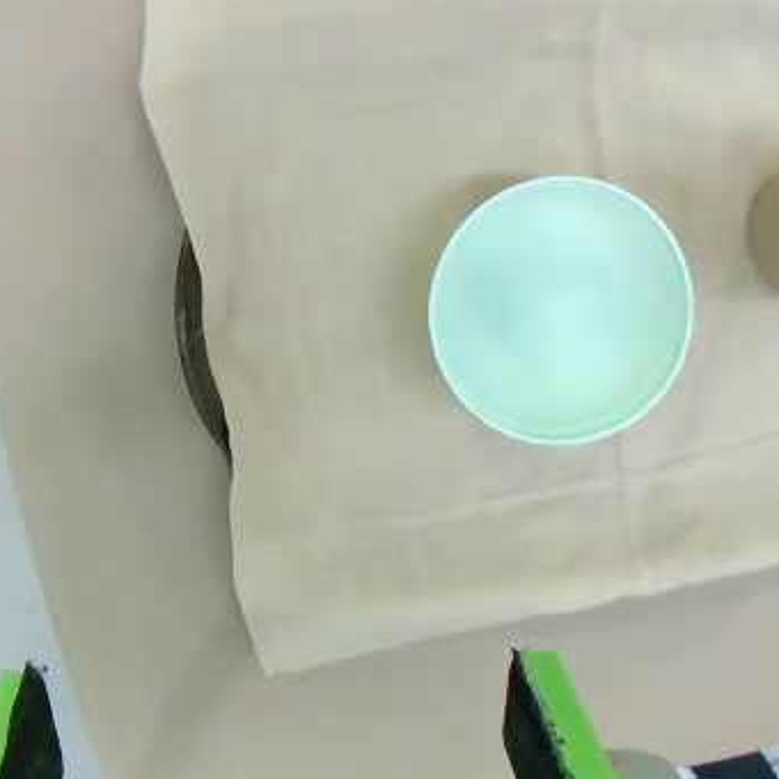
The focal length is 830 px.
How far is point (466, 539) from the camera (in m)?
0.415
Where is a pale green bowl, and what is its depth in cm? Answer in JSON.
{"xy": [562, 287], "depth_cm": 34.5}
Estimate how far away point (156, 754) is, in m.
0.470
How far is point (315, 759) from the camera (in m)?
0.471
